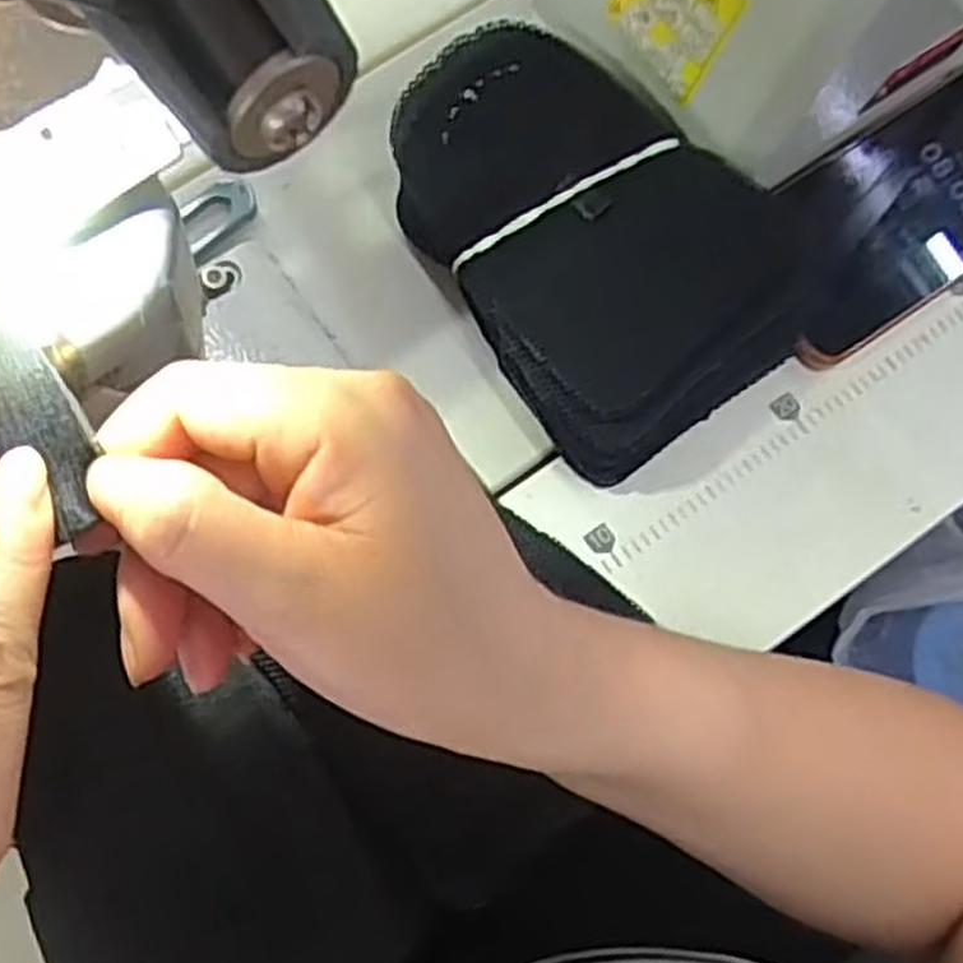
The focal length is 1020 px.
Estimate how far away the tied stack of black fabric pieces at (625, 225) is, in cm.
40.2
